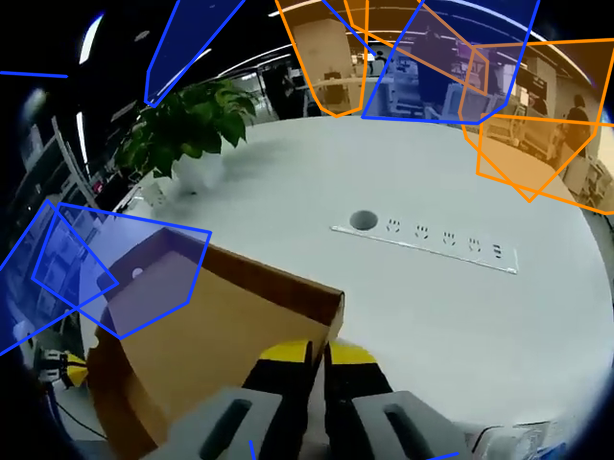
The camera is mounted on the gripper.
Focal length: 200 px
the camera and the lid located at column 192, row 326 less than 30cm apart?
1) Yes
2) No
1
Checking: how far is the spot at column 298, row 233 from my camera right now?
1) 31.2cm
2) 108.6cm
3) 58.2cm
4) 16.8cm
1
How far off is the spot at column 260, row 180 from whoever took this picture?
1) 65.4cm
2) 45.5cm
2
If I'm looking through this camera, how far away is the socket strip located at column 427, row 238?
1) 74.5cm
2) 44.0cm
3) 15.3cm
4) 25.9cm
4
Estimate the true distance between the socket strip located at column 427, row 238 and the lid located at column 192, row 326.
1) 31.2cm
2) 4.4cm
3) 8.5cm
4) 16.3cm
1
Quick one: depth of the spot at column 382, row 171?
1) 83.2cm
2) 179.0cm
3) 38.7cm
3
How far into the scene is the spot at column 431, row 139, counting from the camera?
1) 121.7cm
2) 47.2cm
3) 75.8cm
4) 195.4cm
2
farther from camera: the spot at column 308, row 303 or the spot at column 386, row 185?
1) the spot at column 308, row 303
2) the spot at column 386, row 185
2
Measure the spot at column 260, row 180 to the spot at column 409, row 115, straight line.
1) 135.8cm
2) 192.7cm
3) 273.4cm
3
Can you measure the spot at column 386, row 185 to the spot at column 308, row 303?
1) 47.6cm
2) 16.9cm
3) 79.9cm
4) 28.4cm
4
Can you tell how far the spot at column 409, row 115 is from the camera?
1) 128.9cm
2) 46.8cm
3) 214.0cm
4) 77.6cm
3
